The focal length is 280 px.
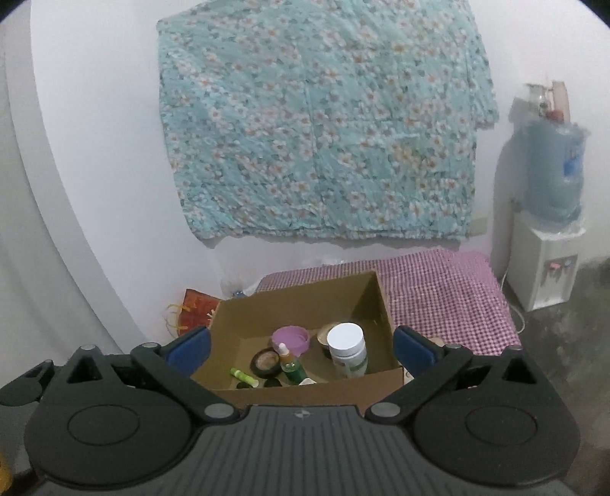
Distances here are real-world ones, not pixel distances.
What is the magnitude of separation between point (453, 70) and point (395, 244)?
725mm

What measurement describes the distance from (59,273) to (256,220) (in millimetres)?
865

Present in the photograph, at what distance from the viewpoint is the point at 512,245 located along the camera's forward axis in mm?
908

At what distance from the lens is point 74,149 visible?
60.8 cm

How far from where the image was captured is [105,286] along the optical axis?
0.78 meters

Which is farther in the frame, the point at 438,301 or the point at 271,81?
the point at 271,81

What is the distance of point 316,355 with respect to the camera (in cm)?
50.2

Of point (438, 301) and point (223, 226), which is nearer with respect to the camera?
point (438, 301)

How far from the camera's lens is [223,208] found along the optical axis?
1.19 metres

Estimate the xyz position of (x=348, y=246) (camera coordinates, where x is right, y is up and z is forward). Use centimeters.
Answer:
(19.5, 5.5, 117.0)

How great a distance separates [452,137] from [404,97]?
21.9cm

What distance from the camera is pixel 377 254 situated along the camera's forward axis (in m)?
1.15

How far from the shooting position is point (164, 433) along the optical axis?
45 mm

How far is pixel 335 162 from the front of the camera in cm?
98.6

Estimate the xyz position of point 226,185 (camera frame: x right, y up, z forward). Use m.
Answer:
(-0.304, 0.305, 1.113)

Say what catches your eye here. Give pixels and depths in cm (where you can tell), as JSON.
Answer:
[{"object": "small green dropper bottle", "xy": [291, 363], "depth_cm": 42.5}, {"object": "water dispenser", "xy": [545, 229]}, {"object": "open cardboard box", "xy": [381, 301]}, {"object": "purple lid", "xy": [291, 338]}, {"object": "white-capped jar", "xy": [347, 349], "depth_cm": 37.0}, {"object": "green tube", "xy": [243, 377], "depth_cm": 47.1}]

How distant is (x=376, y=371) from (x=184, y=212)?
1036 millimetres

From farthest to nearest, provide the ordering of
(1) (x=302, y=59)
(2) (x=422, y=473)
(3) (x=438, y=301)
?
(1) (x=302, y=59), (3) (x=438, y=301), (2) (x=422, y=473)
